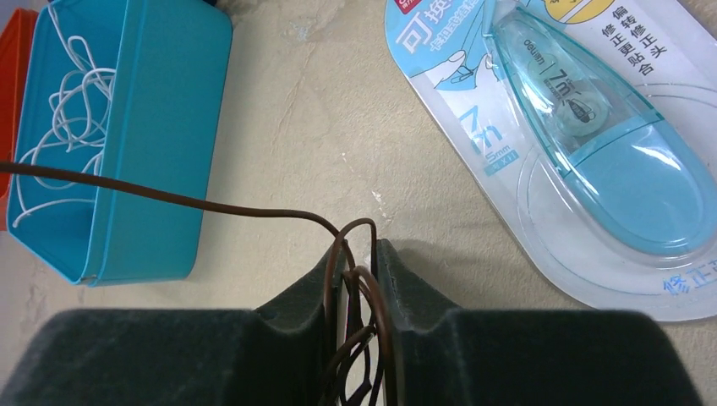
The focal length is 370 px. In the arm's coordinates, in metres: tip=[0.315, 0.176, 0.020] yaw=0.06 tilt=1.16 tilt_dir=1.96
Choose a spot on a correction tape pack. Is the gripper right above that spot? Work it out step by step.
Correction tape pack: pixel (575, 127)
Going straight down, the gripper lands at: (375, 247)
Offset right in the image ≈ 0.081 m
Offset up in the image ≈ 0.030 m
Image right, in the arm's axes = (cos(yaw), sin(yaw)) = (cos(0.06), sin(0.06)) = (0.998, 0.060)
Image up, in the arm's axes = (-sin(yaw), cos(yaw)) = (-0.060, 0.998)
Move = offset right × image right + offset up × image up = 0.081 × (0.998, 0.060) + 0.030 × (-0.060, 0.998) = (0.079, 0.035) m
Goal = tip + move = (0.315, 0.176) + (0.079, 0.035) = (0.394, 0.211) m
Distance to move = √(0.079² + 0.035²) = 0.086 m
Lined up (within 0.02 m)? 0.086 ≥ 0.02, so no
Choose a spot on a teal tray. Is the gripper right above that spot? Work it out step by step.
Teal tray: pixel (169, 127)
Going straight down, the gripper lands at: (375, 247)
Offset right in the image ≈ -0.121 m
Offset up in the image ≈ 0.072 m
Image right, in the arm's axes = (cos(yaw), sin(yaw)) = (cos(0.06), sin(0.06)) = (0.998, 0.060)
Image up, in the arm's axes = (-sin(yaw), cos(yaw)) = (-0.060, 0.998)
Move = offset right × image right + offset up × image up = -0.121 × (0.998, 0.060) + 0.072 × (-0.060, 0.998) = (-0.125, 0.065) m
Goal = tip + move = (0.315, 0.176) + (-0.125, 0.065) = (0.190, 0.241) m
Distance to move = √((-0.125)² + 0.065²) = 0.141 m
Lined up (within 0.02 m)? 0.141 ≥ 0.02, so no
